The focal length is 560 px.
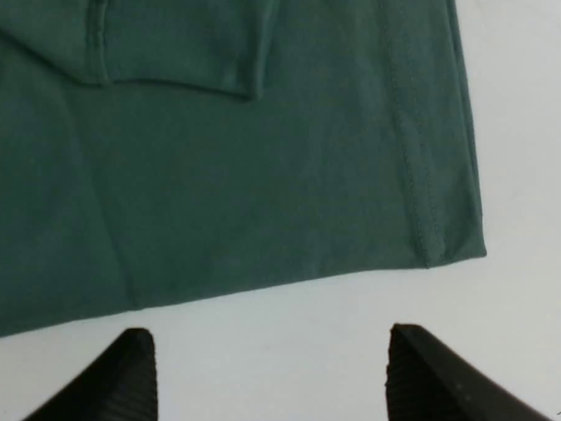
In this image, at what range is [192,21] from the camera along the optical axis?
206 millimetres

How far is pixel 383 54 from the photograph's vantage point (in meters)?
0.210

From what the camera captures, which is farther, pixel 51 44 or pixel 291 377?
pixel 291 377

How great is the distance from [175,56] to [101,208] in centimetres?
6.9

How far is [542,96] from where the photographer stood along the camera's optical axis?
220 millimetres

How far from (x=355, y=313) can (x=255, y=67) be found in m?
0.112

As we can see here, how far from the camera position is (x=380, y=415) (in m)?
0.259

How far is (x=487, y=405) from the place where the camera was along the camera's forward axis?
83mm

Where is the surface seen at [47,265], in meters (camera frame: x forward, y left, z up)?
(0.236, 0.100, -0.024)

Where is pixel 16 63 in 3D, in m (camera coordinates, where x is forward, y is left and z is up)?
(0.211, 0.101, 0.056)

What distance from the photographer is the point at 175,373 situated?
0.831 feet

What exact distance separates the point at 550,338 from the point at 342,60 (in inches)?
5.93

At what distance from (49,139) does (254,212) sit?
87 mm

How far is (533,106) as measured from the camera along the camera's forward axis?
221 millimetres

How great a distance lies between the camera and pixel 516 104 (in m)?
0.220

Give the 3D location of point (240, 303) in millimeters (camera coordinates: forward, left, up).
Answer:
(244, 17, -41)

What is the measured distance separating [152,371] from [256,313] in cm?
13.2

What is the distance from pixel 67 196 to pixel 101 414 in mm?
161

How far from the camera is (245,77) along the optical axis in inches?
8.33
